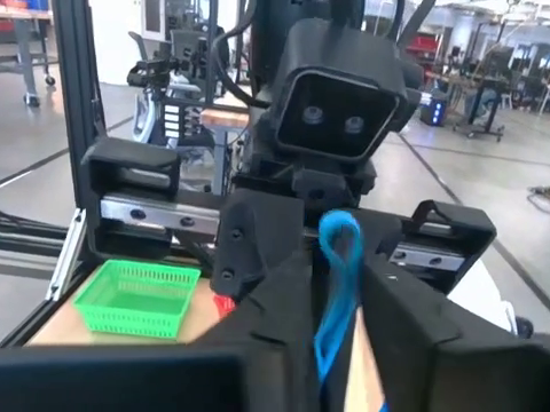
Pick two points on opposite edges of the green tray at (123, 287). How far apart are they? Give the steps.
Real size ~ 15.4 cm
Opposite edges: (81, 292), (188, 304)
Size in the image = sqrt((188 - 81)**2 + (304 - 292)**2) = 108 px
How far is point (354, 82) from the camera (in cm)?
14.2
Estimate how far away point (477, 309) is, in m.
0.509
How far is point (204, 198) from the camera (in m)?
0.168
